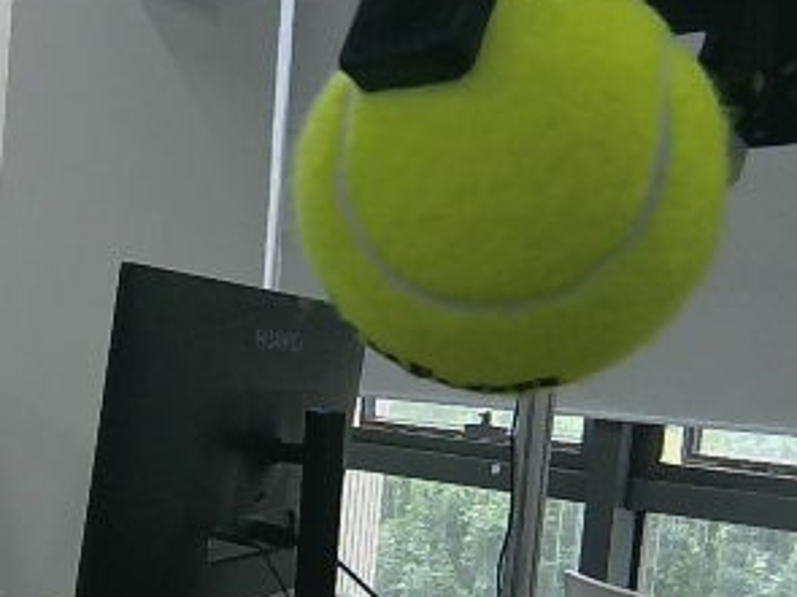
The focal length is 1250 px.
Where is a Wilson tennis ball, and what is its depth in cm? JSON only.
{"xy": [509, 222], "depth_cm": 19.2}
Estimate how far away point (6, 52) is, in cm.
233.4
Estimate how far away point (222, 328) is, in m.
1.138
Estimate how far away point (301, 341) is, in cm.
128.1
